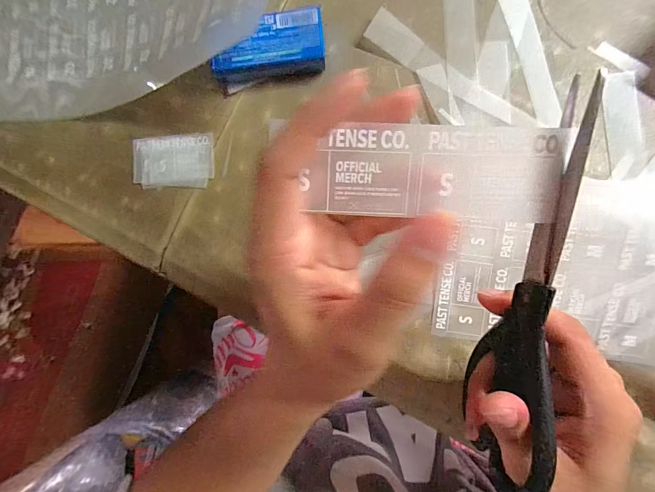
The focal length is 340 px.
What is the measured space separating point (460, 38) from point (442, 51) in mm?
17

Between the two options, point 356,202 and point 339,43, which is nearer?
point 356,202

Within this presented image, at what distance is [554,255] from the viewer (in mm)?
143

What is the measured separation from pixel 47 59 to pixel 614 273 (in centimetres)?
48.9

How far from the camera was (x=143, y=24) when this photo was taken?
0.287 metres

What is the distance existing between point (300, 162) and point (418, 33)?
21.6 centimetres

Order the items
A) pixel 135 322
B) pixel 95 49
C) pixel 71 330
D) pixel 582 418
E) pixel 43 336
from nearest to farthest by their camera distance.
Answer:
pixel 582 418 → pixel 95 49 → pixel 43 336 → pixel 71 330 → pixel 135 322

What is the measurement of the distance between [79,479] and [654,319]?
78.5cm

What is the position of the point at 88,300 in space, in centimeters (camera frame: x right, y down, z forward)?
(-50.0, 11.4, 71.1)

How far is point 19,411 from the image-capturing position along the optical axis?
2.018ft

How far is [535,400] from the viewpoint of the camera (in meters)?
0.147

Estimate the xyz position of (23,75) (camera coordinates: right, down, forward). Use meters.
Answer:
(-0.271, -0.152, 0.302)

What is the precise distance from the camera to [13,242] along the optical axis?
1.664ft

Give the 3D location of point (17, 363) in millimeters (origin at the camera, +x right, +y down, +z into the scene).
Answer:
(-508, 193, 555)

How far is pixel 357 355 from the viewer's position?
0.411 ft

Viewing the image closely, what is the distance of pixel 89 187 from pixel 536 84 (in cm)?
37.1

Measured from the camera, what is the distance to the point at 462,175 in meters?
0.141

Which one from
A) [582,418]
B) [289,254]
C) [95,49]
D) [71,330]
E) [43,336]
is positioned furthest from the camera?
[71,330]

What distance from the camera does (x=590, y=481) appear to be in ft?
0.501

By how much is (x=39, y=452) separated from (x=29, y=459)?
0.022 m

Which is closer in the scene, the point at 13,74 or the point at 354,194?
the point at 354,194

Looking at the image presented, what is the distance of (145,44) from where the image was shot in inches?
11.13

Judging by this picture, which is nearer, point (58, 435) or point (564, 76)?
point (564, 76)
